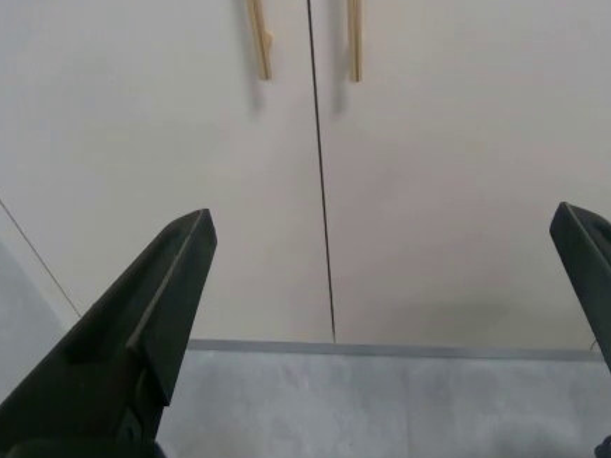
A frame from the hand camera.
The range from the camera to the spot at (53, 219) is 0.547 metres.
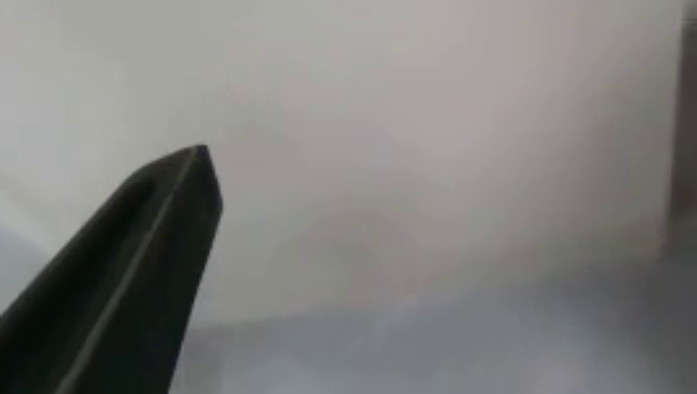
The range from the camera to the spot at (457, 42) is 0.372 metres.
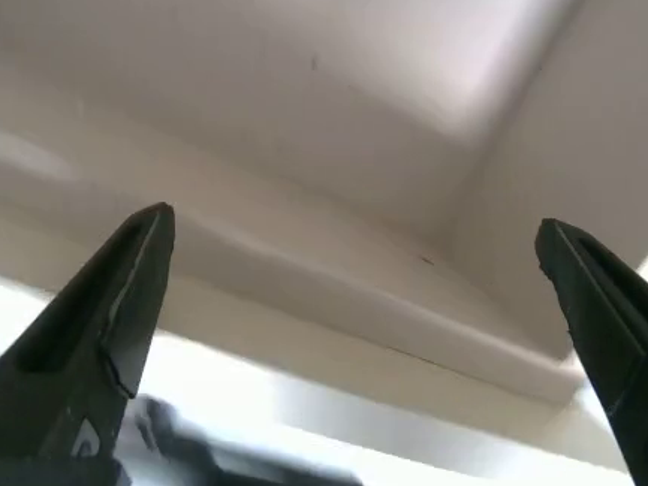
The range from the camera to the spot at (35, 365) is 0.078 metres.
